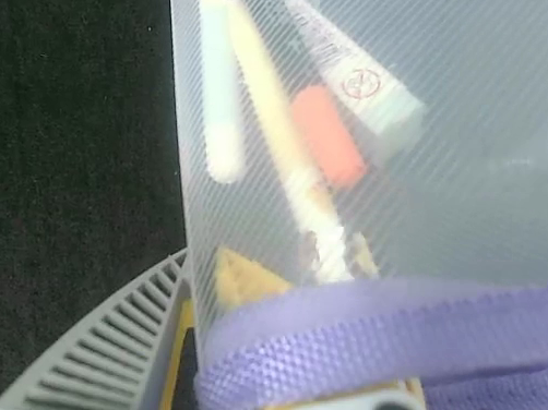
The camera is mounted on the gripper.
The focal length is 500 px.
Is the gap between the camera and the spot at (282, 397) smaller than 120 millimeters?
Yes.
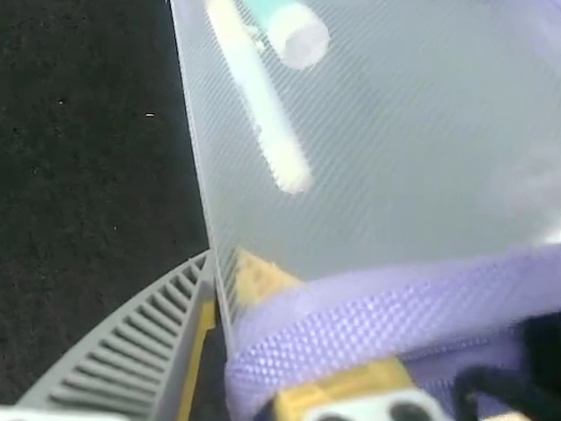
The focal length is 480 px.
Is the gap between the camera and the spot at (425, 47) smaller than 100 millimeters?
No.
